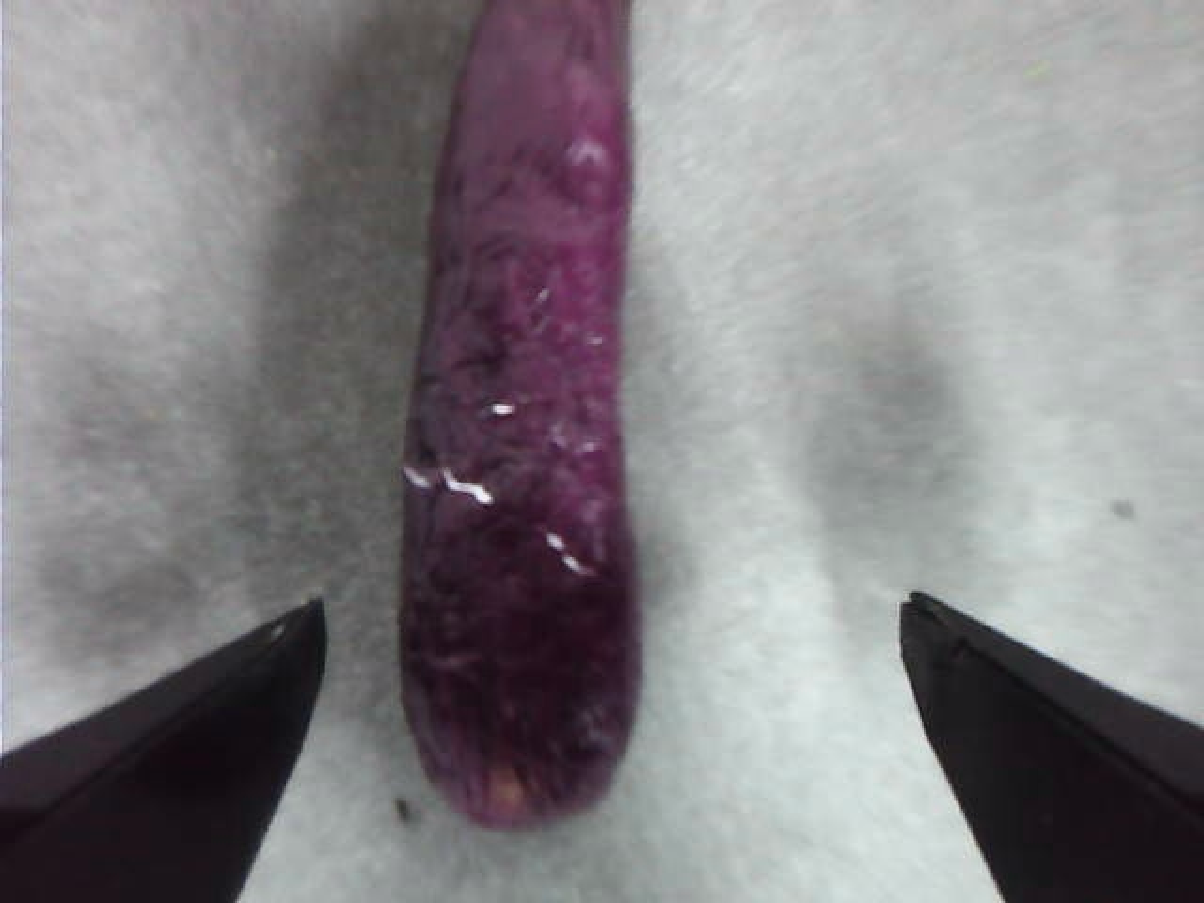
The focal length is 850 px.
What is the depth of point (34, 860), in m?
0.074
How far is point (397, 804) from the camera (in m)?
0.159
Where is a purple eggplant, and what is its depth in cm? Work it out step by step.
Location: (520, 616)
Edges: (411, 412), (617, 412)
Size in pixels = 617 − 411 = 206 px
Physical size ≈ 3.3 cm
Distance = focal length × physical size / size in pixels = 850 × 3.3 / 206 = 13.6 cm
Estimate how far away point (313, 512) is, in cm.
16.1
